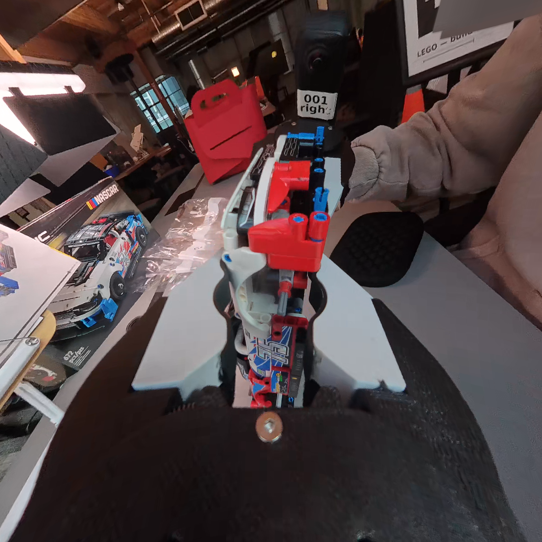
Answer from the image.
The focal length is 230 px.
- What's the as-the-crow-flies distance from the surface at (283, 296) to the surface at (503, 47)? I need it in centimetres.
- 42.8 centimetres
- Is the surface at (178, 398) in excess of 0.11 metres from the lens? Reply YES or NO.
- NO
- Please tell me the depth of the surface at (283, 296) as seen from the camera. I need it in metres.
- 0.118 metres
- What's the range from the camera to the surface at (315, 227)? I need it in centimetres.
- 9.4 centimetres
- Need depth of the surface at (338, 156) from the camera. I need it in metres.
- 0.221 metres
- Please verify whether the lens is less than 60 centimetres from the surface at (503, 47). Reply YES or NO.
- YES
